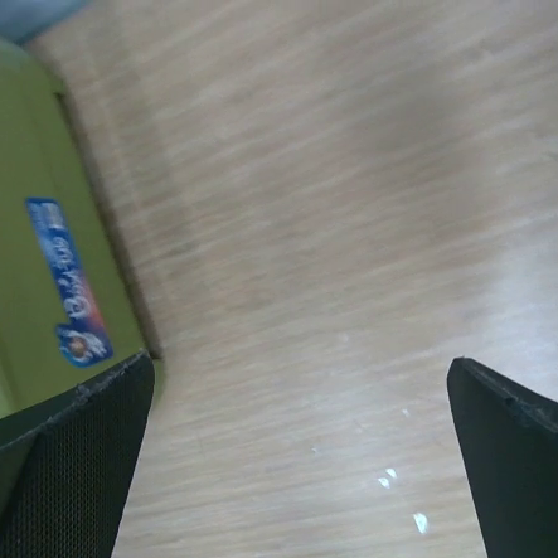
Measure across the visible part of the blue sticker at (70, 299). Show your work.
True size ≈ 11.4 cm
Endpoints: (40, 199), (91, 365)
Size in the image = √((91 - 40)² + (365 - 199)²) = 174 px
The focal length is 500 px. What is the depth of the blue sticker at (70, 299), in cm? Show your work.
Distance from the camera = focal length · true size / size in the image = 500 · 11.4 / 174 = 32.8 cm
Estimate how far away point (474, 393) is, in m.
0.128
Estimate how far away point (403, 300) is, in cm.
36.0
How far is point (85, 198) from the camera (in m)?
0.368
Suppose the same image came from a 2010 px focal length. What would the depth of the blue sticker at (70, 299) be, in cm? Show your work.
Distance from the camera = focal length · true size / size in the image = 2010 · 11.4 / 174 = 131.7 cm
